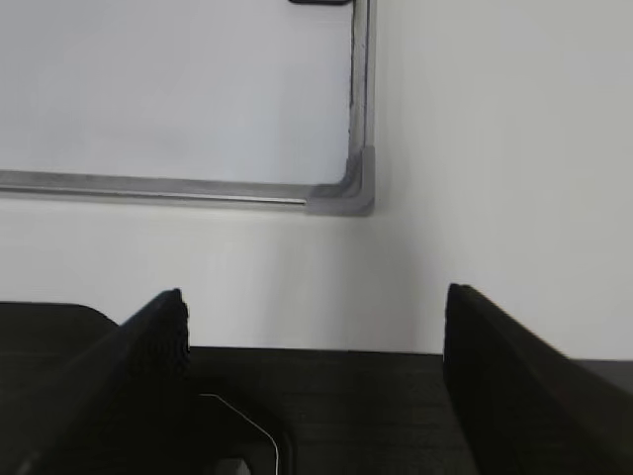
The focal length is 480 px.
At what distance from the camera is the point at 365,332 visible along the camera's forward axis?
0.30 m

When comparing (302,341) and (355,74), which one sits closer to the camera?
(302,341)

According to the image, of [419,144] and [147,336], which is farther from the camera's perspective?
[419,144]

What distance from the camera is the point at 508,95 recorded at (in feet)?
1.14

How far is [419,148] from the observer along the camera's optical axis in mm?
335

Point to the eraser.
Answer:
[318, 0]

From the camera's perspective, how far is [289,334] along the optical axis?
0.976 ft

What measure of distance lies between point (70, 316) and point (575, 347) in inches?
12.16

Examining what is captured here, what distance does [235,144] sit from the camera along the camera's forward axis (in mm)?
332

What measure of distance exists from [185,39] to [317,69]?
0.10 m

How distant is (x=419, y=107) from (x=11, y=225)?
285mm

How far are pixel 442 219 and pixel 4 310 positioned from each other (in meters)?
0.28

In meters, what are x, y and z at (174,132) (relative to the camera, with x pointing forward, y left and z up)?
(0.335, 0.099, 0.060)

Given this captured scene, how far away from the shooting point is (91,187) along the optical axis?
316mm

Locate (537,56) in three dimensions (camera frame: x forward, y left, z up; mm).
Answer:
(355, -159, 118)

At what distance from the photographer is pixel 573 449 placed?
0.07 metres

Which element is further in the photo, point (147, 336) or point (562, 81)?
point (562, 81)

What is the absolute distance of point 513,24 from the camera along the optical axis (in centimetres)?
36.3
